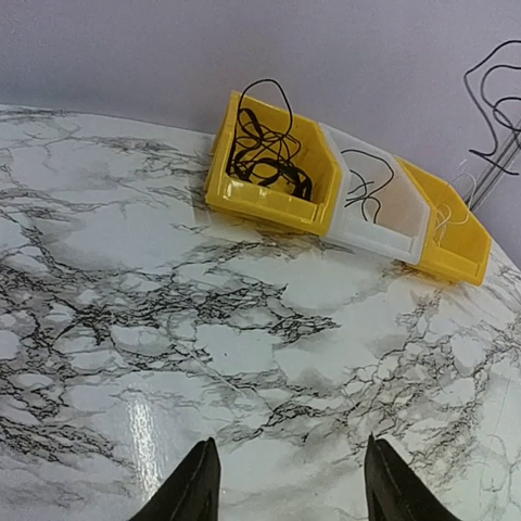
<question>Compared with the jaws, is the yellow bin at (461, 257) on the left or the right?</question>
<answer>The yellow bin at (461, 257)? right.</answer>
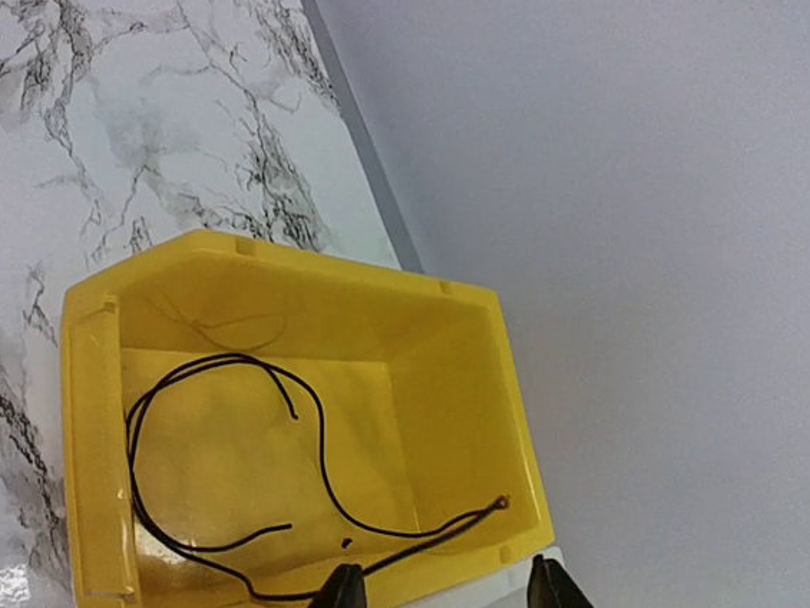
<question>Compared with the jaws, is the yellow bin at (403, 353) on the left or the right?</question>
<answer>The yellow bin at (403, 353)? left.</answer>
